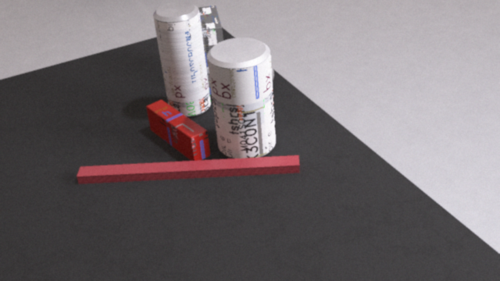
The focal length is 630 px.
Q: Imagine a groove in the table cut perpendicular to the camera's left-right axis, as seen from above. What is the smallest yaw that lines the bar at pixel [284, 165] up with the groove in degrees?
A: 87 deg
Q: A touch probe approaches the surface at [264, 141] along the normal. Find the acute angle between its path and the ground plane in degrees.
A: 0 deg
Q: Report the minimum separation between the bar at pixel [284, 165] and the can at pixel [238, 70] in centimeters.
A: 0.5cm
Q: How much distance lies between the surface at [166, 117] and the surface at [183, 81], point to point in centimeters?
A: 5.5cm
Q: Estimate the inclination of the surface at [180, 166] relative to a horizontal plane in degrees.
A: 0 deg
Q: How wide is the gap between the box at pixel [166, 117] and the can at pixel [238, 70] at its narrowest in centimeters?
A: 1.1cm
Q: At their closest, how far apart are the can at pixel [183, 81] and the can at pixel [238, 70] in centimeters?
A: 5.7cm
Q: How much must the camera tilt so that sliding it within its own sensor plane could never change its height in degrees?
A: 55 deg
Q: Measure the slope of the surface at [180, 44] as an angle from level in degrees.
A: 90 deg
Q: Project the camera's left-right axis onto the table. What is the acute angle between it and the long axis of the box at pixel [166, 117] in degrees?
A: 51 deg
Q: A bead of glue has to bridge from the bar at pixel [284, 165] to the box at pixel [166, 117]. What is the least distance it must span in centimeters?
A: 0.8cm
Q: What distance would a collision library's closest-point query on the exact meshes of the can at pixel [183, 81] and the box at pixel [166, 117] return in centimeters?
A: 1.7cm
